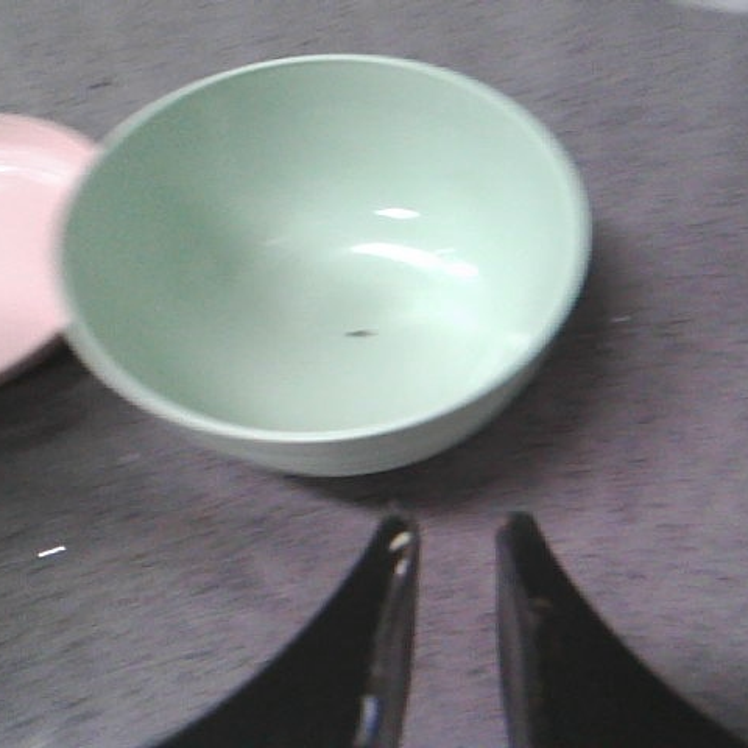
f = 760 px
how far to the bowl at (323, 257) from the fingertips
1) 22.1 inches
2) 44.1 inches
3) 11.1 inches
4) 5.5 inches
3
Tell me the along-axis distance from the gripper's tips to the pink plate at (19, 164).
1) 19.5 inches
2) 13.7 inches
2
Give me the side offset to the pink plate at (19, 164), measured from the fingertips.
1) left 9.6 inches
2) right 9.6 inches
1
